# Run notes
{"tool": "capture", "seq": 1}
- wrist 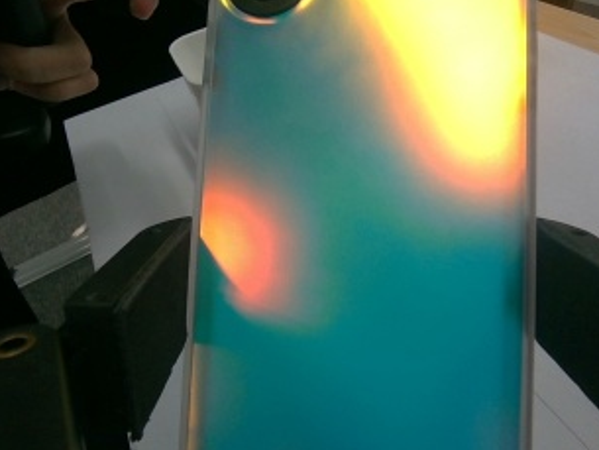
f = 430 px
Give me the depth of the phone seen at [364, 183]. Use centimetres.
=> 8.3 cm
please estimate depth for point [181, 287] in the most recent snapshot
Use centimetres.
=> 8.1 cm
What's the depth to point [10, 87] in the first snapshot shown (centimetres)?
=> 22.3 cm
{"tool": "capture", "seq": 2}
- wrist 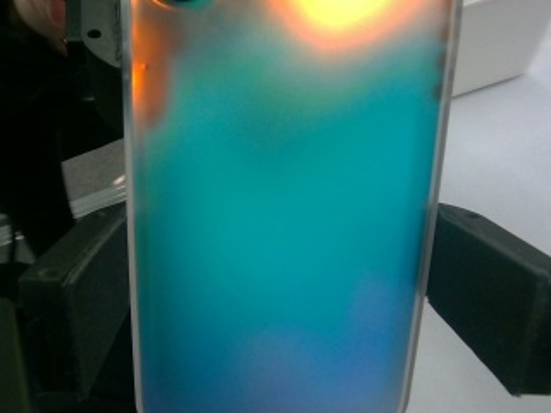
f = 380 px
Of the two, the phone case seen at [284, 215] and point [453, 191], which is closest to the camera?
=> The phone case seen at [284, 215]
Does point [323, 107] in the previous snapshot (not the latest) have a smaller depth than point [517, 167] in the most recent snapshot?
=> Yes
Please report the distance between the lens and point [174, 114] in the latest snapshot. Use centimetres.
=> 7.5 cm
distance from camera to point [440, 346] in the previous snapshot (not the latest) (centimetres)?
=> 8.0 cm
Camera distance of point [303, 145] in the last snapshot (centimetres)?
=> 7.9 cm
